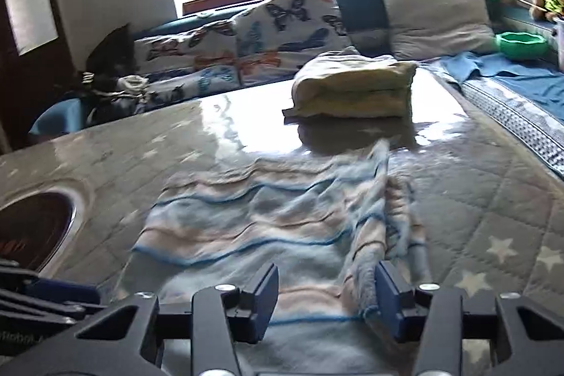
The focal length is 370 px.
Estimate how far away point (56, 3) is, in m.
1.69
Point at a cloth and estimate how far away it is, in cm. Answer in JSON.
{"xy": [338, 84], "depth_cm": 42.9}
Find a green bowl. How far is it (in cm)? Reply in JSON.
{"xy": [518, 46], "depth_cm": 149.7}
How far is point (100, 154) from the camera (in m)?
0.47
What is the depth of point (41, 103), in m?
2.12
